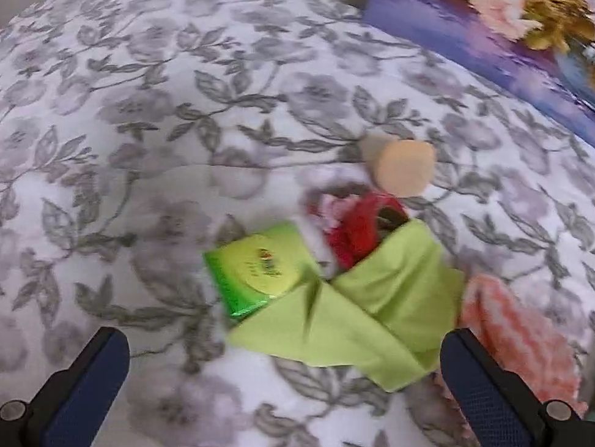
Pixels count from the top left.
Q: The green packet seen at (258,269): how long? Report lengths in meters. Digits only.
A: 0.061
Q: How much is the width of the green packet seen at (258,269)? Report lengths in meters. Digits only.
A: 0.043
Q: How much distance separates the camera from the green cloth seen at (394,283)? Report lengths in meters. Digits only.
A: 0.230
